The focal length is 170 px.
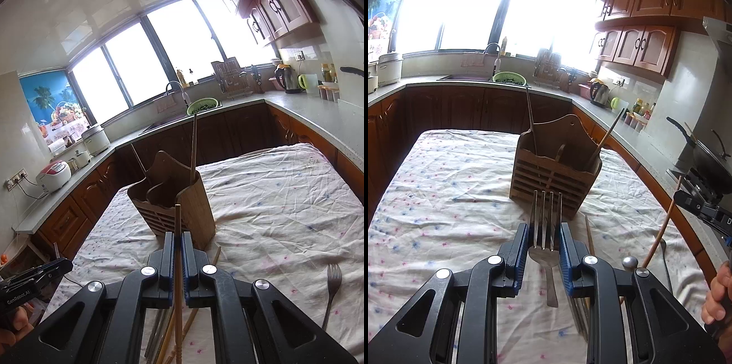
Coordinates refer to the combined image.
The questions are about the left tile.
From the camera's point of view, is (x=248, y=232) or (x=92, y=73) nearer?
(x=248, y=232)

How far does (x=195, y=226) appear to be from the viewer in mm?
287

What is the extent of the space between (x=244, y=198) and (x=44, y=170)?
1.444 meters

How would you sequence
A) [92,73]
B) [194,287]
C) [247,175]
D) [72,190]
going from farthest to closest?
[92,73] > [72,190] > [247,175] > [194,287]

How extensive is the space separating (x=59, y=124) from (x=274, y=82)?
8.032ft

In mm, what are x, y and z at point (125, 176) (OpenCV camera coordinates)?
(-564, -53, 1670)

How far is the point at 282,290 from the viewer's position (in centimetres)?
18.6

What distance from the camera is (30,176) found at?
1.133 m

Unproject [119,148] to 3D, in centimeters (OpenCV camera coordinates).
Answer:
(-60.8, -33.4, 158.3)

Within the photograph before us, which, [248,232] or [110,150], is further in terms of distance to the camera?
[110,150]

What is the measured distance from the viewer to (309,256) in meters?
0.205

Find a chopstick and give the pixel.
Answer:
[178, 224]

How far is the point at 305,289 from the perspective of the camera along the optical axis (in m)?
0.166

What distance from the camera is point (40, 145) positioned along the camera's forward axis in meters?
1.294

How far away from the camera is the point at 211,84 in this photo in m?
1.576

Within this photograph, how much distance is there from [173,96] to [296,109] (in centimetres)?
138.5

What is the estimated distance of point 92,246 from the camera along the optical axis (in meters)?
0.449

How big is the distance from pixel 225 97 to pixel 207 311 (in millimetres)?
1797
